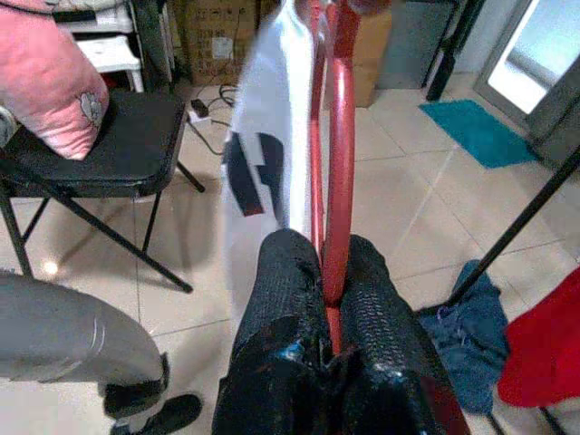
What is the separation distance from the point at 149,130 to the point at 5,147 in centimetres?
32.0

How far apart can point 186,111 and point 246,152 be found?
0.912 metres

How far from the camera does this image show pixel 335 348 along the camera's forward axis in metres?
0.066

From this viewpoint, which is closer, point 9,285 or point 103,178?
point 9,285

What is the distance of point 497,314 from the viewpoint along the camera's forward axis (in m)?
1.012

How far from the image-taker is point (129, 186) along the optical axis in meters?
0.788

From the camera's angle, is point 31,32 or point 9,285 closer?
point 9,285

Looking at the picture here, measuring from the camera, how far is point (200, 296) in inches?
40.24

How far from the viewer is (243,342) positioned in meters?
0.063

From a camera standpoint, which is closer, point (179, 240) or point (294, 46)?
point (294, 46)

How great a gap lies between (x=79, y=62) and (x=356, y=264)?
91.1 cm

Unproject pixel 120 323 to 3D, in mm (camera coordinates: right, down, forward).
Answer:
(-203, 132, 434)

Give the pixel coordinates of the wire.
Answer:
[337,163]

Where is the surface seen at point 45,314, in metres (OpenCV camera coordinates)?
(-0.229, 0.095, 0.339)

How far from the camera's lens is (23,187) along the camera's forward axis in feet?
2.540

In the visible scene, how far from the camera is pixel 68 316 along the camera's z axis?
0.362 metres

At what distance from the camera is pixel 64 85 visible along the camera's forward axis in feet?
2.450

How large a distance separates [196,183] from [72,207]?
0.532m
